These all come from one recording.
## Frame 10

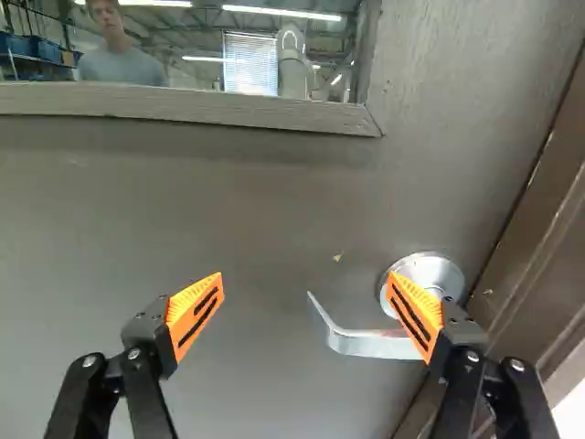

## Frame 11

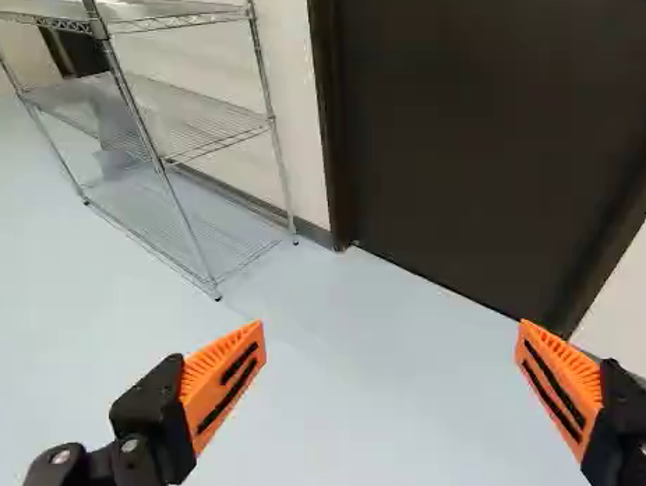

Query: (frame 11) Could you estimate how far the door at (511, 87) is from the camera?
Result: about 73.3 cm
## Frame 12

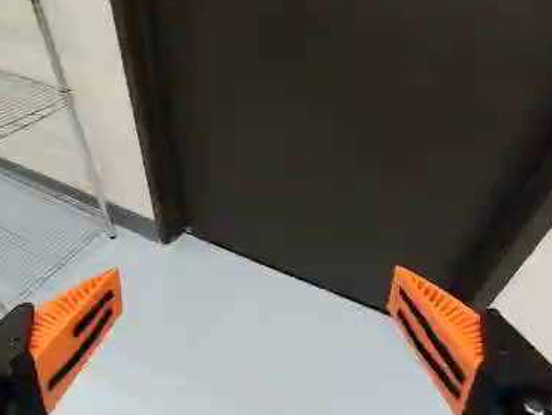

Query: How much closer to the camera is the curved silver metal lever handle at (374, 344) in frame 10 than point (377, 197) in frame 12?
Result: 68.8 cm
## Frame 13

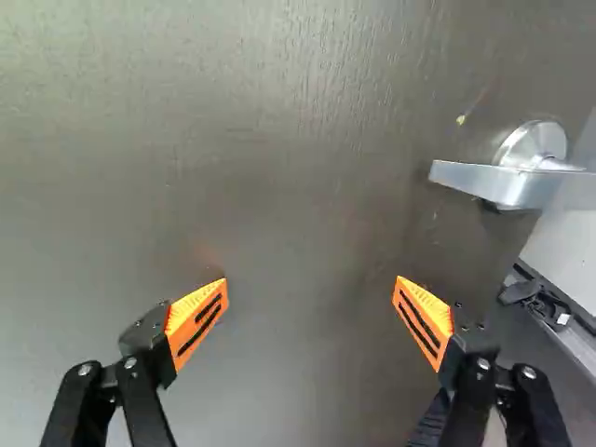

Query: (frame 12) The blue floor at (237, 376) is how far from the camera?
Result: about 93.0 cm
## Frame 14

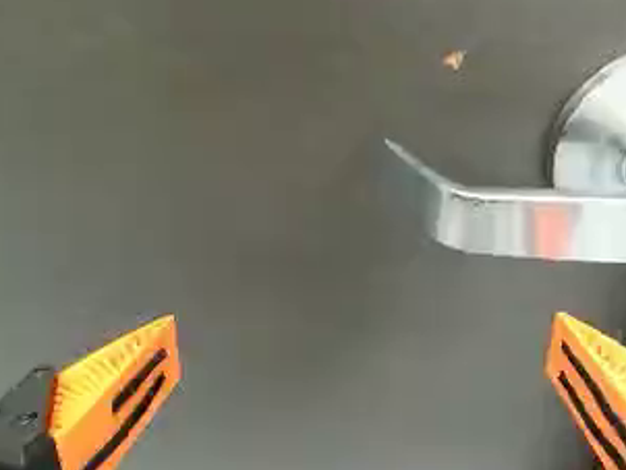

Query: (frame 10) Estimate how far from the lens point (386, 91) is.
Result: about 15.8 cm
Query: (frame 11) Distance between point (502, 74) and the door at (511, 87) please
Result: about 3.5 cm
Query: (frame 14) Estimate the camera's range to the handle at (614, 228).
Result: about 15.5 cm
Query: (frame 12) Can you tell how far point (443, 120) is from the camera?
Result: about 69.9 cm
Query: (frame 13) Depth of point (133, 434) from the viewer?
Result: about 7.7 cm
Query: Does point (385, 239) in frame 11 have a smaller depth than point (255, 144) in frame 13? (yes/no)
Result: no
